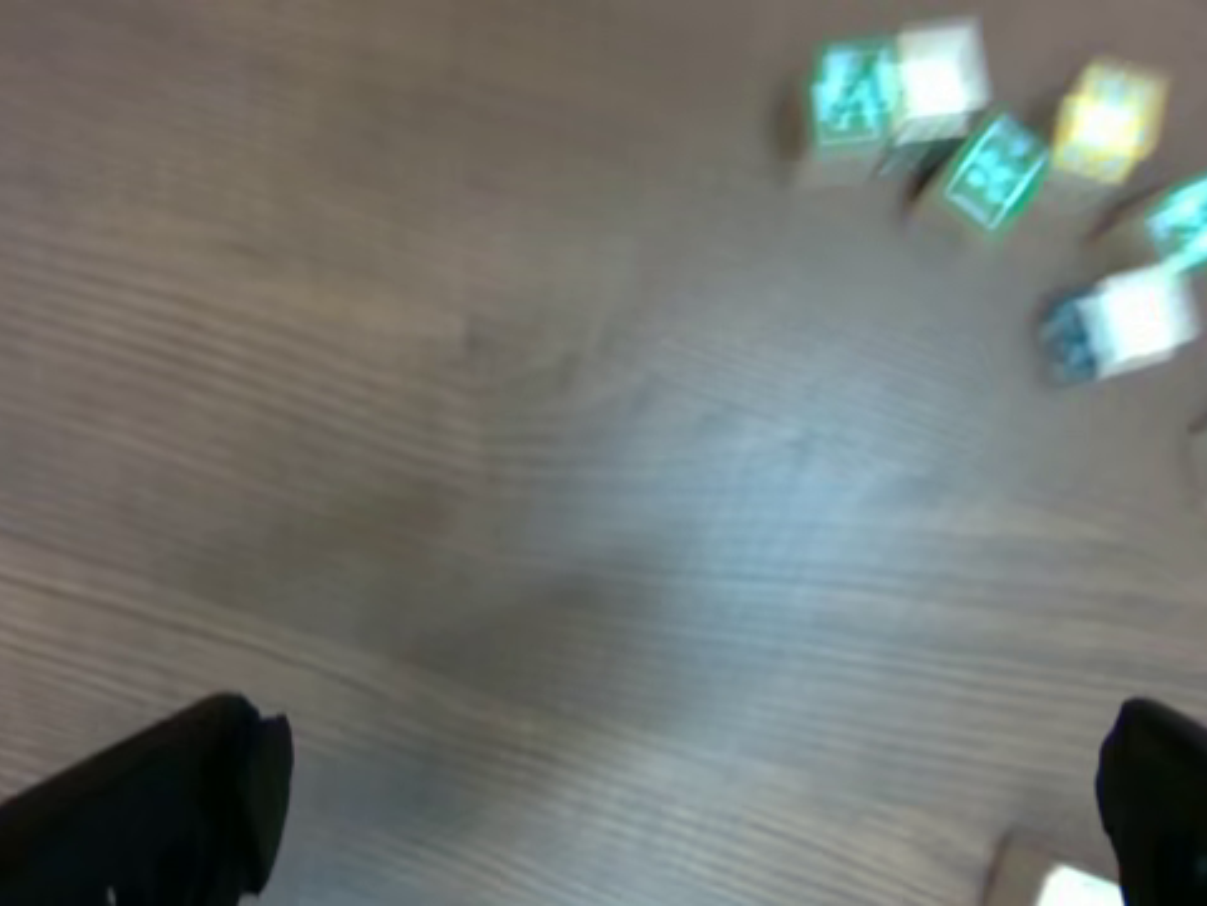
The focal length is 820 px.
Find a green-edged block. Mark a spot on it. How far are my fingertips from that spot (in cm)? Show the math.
Where the fingertips would meet: at (657, 745), depth: about 9.5 cm
Green-edged block: at (994, 177), depth: about 29.3 cm
Forward = object depth - fingertip depth = 29.3 - 9.5 = 19.8 cm
Right of the fingertips: about 12.0 cm
Down from the fingertips: about -13.4 cm
Distance = sqrt(forward^2 + right^2 + down^2) = sqrt(19.8^2 + 12.0^2 + (-13.4)^2) = 26.8 cm
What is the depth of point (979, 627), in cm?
30.9
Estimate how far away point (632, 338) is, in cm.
30.5
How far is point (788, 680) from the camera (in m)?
0.299
